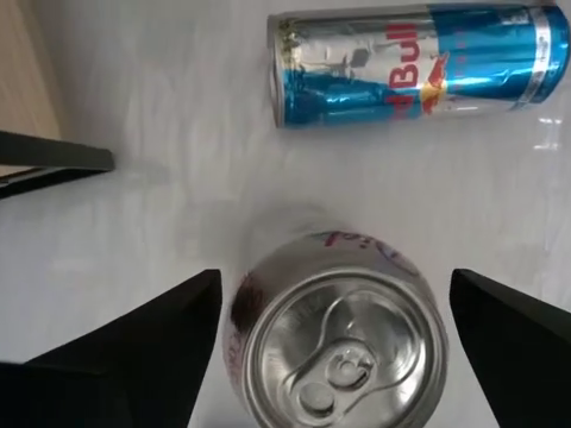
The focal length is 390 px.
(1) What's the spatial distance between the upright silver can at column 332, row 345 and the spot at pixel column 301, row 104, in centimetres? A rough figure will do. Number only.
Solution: 11
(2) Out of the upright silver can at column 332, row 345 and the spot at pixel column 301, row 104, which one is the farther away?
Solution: spot at pixel column 301, row 104
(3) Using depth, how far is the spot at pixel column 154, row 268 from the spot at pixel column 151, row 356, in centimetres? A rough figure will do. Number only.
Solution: 15
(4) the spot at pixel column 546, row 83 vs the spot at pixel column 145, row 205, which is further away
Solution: spot at pixel column 145, row 205
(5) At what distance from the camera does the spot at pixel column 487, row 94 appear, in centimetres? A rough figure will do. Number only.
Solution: 17
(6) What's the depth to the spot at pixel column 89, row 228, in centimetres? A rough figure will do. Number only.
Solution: 21
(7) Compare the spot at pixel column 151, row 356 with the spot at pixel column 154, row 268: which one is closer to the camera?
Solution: spot at pixel column 151, row 356
